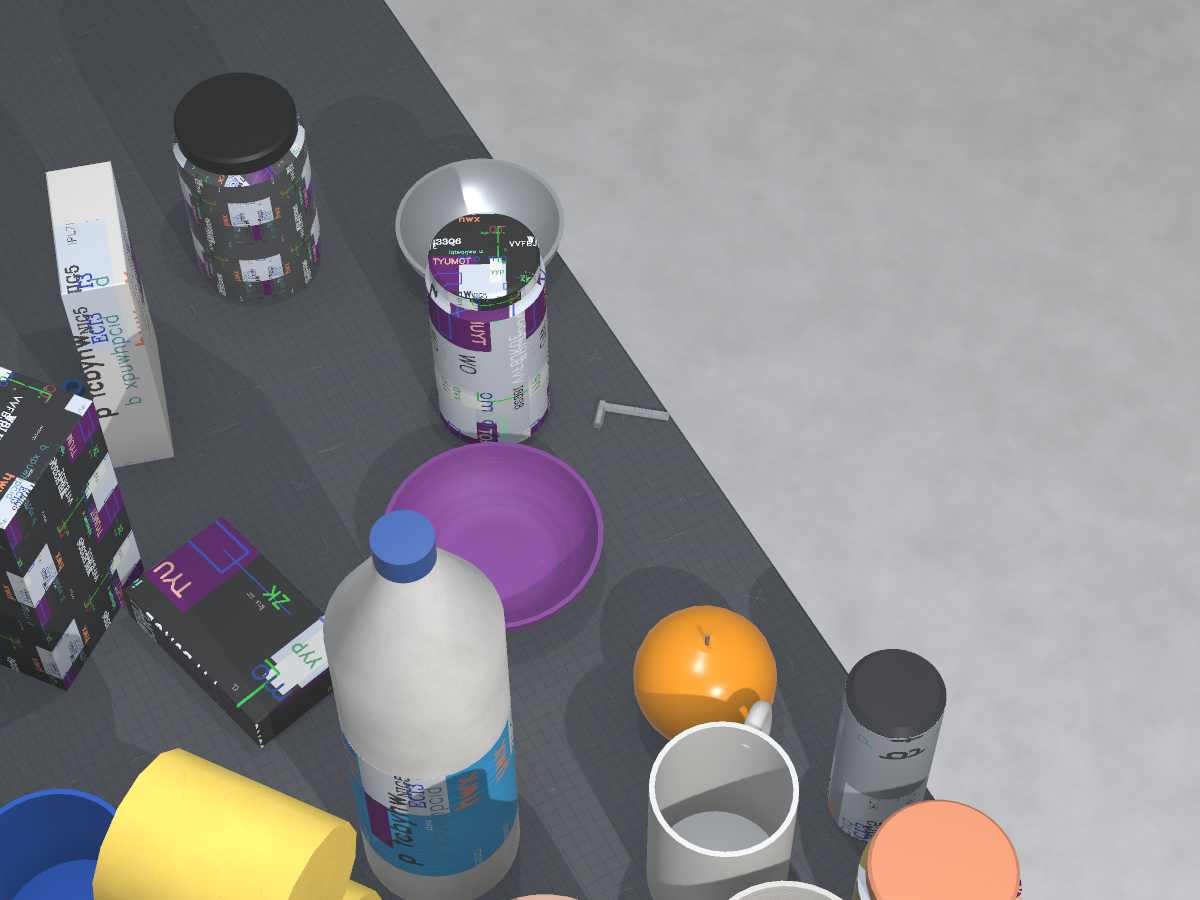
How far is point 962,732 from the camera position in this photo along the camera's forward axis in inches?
87.28

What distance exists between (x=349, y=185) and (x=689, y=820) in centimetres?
52.4

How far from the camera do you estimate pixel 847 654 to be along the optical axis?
89.15 inches

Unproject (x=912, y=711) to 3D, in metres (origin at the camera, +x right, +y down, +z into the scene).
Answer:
(0.162, 0.136, 1.240)

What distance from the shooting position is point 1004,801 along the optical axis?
7.141 feet

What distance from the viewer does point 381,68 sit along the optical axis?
1684mm

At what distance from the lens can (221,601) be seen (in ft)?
4.596

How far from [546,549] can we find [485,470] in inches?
2.47

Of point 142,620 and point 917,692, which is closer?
point 917,692

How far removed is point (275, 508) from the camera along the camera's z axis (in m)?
1.474

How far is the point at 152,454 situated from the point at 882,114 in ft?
4.470

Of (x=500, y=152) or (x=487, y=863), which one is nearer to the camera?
(x=487, y=863)

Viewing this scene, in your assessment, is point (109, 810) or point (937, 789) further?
point (937, 789)

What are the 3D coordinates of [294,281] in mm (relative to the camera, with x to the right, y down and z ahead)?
(-199, -110, 1555)

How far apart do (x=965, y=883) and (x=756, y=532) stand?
1.129 meters

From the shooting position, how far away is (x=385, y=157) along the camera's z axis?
1.637 metres

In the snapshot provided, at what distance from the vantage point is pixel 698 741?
4.192 ft

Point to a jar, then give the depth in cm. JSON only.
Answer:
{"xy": [247, 186], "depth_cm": 146.6}
